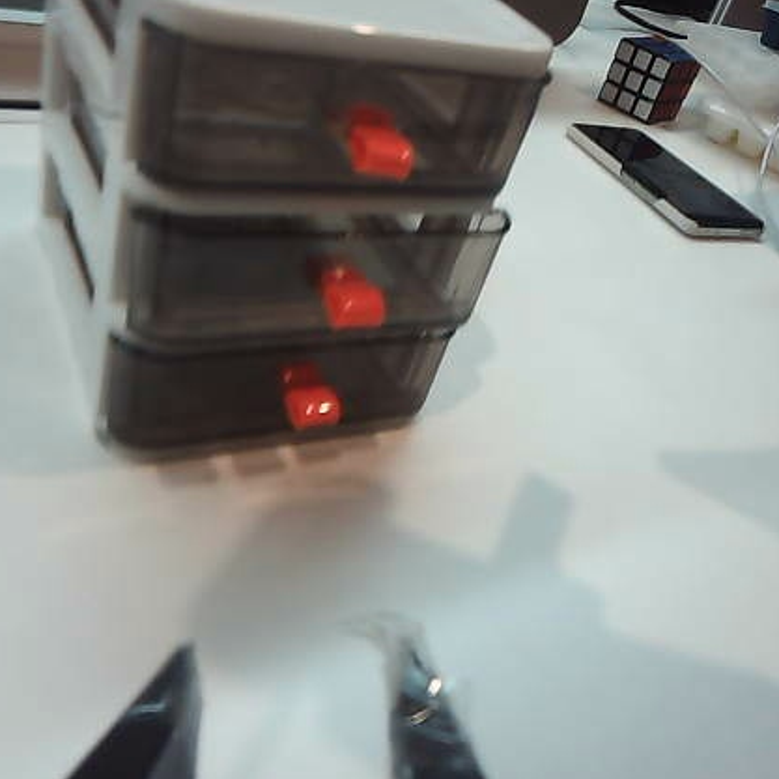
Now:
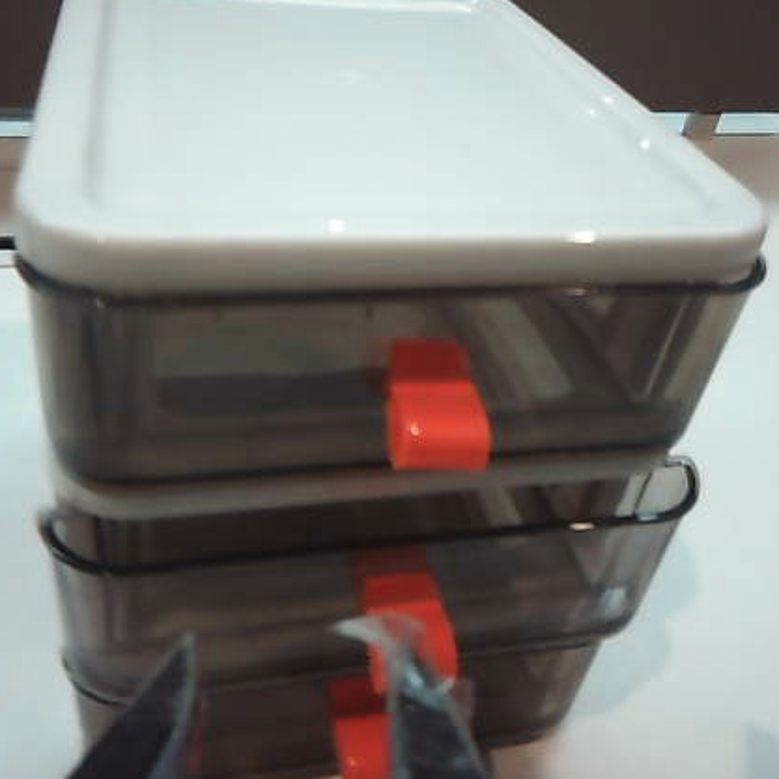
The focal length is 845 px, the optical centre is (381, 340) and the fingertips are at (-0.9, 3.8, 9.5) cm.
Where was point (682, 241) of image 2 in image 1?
[508, 52]
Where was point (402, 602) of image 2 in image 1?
[344, 280]
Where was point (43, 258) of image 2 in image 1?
[159, 14]
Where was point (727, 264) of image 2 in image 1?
[532, 69]
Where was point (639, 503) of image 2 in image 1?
[479, 226]
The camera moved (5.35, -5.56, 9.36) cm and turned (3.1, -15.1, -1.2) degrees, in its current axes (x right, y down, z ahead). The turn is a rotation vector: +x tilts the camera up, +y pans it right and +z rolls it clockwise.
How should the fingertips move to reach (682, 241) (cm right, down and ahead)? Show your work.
Same point in image 1: (508, 52)
Lens distortion: small
With the camera's turn undone = (508, 52) rotated by (-3.1, 15.1, 1.2) degrees = (753, 87)
Parallax in y = 87 − 241 = -154 px
Pixels from centre = 87 − 340 = -253 px
Depth = (focal length × move down − pixels from centre × move ahead) ÷ parallax = (845 × (-5.56) − (-253) × 9.36) ÷ (-154) = (-4698.2 − (-2368.08)) ÷ (-154) = -2330.12 ÷ (-154) = 15.1 cm
Right of the camera = (x − centre x) × depth ÷ focal length = (682 − 381) × 15.1 ÷ 845 = 5.4 cm
Down from the camera = (y − centre y) × depth ÷ focal length = (241 − 340) × 15.1 ÷ 845 = -1.8 cm
From the fingertips = (right, down, depth) − fingertips = (5.4, -1.8, 15.1) − (-0.9, 3.8, 9.5) = (6.3, -5.6, 5.6) cm
Between the fingers? no
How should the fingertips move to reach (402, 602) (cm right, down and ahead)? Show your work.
Same point in image 1: (344, 280)
Lens distortion: small
With the camera's turn undone = (344, 280) rotated by (-3.1, 15.1, 1.2) degrees = (570, 327)
Parallax in y = 327 − 602 = -275 px
Pixels from centre = 327 − 340 = -13 px
Depth = (focal length × move down − pixels from centre × move ahead) ÷ parallax = (845 × (-5.56) − (-13) × 9.36) ÷ (-275) = (-4698.2 − (-121.68)) ÷ (-275) = -4576.52 ÷ (-275) = 16.6 cm
Right of the camera = (x − centre x) × depth ÷ focal length = (402 − 381) × 16.6 ÷ 845 = 0.4 cm
Down from the camera = (y − centre y) × depth ÷ focal length = (602 − 340) × 16.6 ÷ 845 = 5.1 cm
From the fingertips = (right, down, depth) − fingertips = (0.4, 5.1, 16.6) − (-0.9, 3.8, 9.5) = (1.3, 1.3, 7.1) cm
Between the fingers? no
